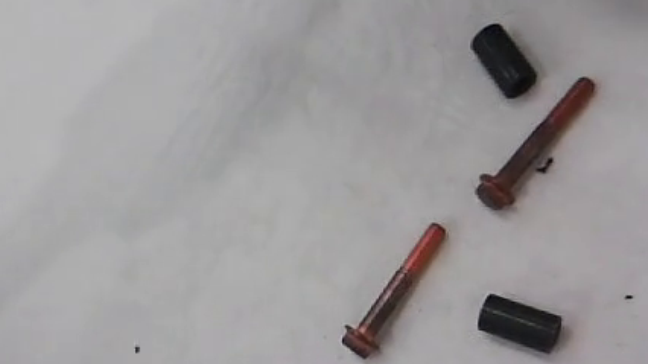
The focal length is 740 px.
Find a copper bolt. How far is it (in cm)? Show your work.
Position in the image: (362, 338)
Edges: (353, 349), (445, 236)
Size in the image = √((445 − 353)² + (349 − 236)²) = 146 px
Actual size ≈ 7.4 cm
Distance from the camera = focal length × actual size / size in the image = 740 × 7.4 / 146 = 37.5 cm
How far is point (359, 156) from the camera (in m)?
0.402
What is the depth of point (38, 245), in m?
0.461
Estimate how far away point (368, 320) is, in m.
0.369
